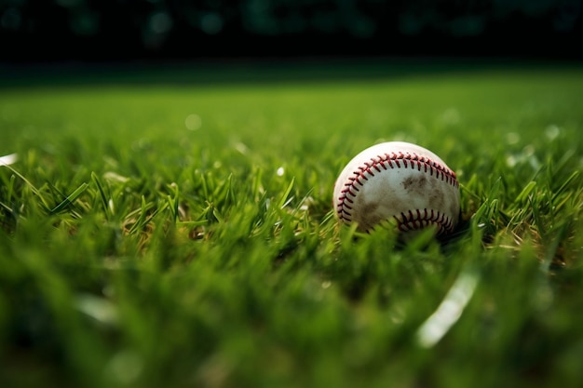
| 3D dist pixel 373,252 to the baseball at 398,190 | 5 cm |
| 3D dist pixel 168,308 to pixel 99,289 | 4 cm |
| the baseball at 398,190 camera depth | 33 cm |
